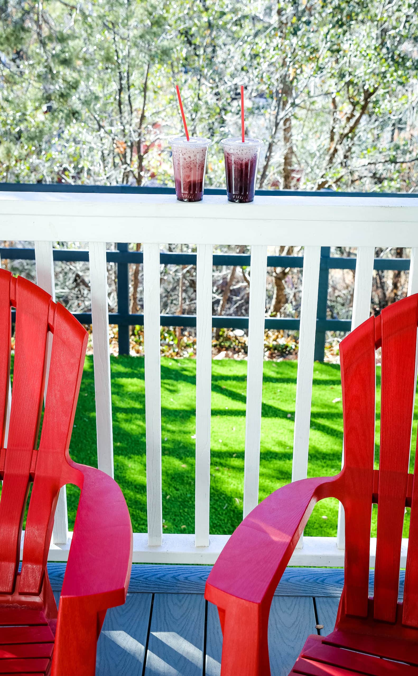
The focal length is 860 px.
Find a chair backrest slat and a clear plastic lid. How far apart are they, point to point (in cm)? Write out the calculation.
Chair backrest slat: at (393, 446), depth ≈ 185.0 cm
Clear plastic lid: at (240, 142), depth ≈ 191.1 cm
Offset across the image ≈ 74.0 cm
Depth offset = 191.1 - 185.0 = 6.1 cm
Distance = √(offset across the image² + depth offset²) = √(74.0² + 6.1²) = 74.3 cm
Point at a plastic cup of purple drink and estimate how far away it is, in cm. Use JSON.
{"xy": [189, 166], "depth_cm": 194.4}
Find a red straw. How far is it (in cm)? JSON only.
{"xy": [242, 115], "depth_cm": 185.0}
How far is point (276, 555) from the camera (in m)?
1.553
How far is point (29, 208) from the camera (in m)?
2.014
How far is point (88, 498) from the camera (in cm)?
167.3
